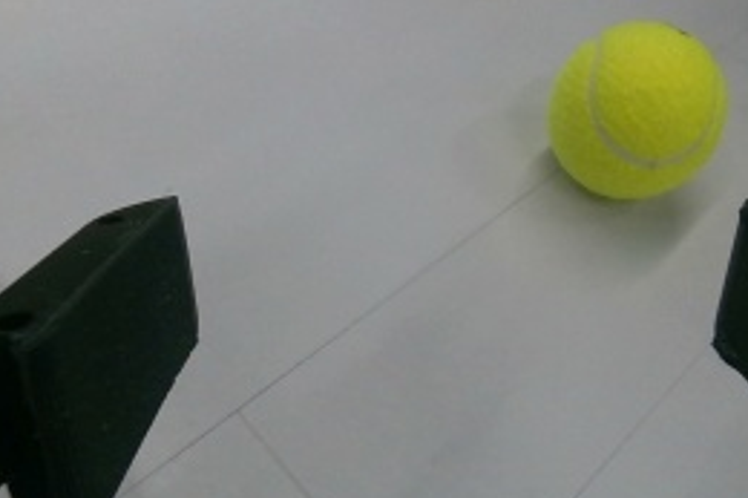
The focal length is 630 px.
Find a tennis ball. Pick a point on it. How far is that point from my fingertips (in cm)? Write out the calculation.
Where the fingertips would meet: pixel (444, 258), depth: about 10.8 cm
Tennis ball: pixel (640, 90), depth: about 21.5 cm
Forward = object depth - fingertip depth = 21.5 - 10.8 = 10.7 cm
Right of the fingertips: about 7.2 cm
Down from the fingertips: about -6.3 cm
Straight-line distance = sqrt(forward^2 + right^2 + down^2) = sqrt(10.7^2 + 7.2^2 + (-6.3)^2) = 14.4 cm
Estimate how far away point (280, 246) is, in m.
0.236
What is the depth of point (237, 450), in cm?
19.2
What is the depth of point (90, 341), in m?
0.071
